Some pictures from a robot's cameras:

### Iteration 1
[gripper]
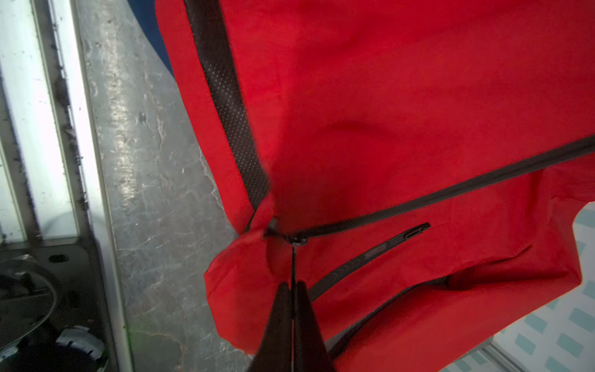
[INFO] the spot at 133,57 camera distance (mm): 140

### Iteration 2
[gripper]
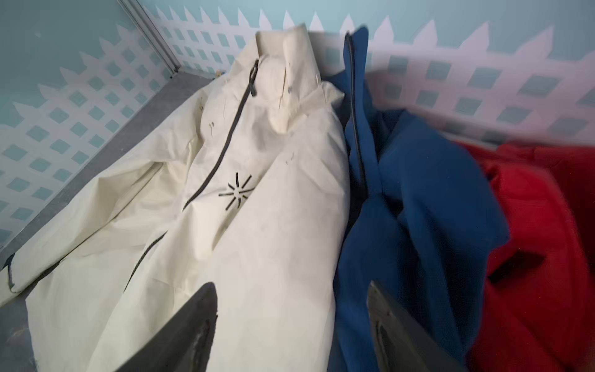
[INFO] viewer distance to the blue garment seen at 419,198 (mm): 138
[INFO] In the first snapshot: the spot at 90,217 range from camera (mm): 160
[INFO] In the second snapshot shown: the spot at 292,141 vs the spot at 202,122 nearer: spot at 292,141

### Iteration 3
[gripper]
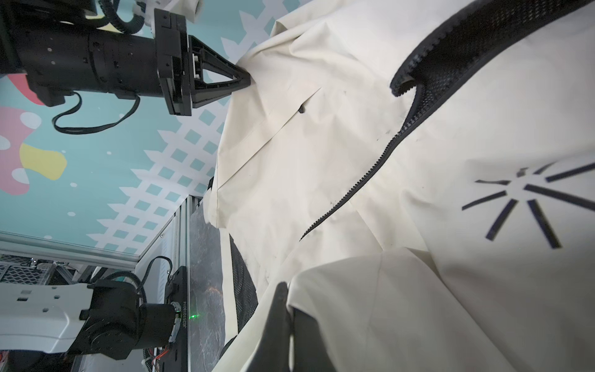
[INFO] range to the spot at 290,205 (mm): 288
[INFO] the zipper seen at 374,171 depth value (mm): 205
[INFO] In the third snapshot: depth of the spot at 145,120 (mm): 462
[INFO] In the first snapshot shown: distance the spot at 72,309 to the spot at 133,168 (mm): 116
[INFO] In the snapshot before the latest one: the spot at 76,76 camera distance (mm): 549
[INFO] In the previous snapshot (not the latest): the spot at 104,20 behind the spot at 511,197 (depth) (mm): 423
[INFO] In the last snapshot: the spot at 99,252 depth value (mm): 597
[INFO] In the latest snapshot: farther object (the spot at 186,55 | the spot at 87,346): spot at 87,346
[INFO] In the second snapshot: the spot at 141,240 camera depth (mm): 398
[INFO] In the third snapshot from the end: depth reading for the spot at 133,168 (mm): 159
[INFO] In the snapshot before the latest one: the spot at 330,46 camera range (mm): 403
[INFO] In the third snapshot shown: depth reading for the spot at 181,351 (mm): 346
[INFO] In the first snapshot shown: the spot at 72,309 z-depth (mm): 163
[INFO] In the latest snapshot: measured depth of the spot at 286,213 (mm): 293
